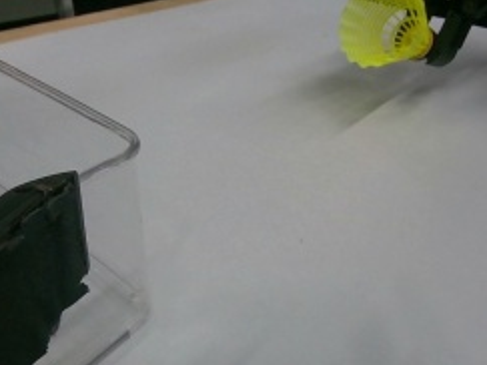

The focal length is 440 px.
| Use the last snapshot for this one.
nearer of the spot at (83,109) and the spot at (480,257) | the spot at (83,109) |
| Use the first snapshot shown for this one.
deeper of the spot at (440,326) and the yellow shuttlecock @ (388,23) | the yellow shuttlecock @ (388,23) |
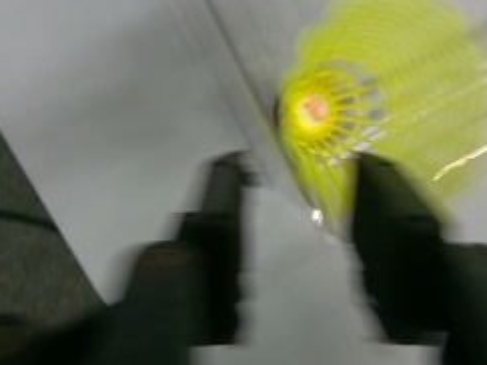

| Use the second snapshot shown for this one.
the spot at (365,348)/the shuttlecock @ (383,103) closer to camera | the shuttlecock @ (383,103) |
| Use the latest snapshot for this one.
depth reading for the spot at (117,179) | 19.3 cm |
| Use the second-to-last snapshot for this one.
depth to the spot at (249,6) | 55.0 cm |
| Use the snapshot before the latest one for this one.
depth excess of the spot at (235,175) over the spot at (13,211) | 18.2 cm |
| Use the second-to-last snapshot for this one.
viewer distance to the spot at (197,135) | 28.8 cm |
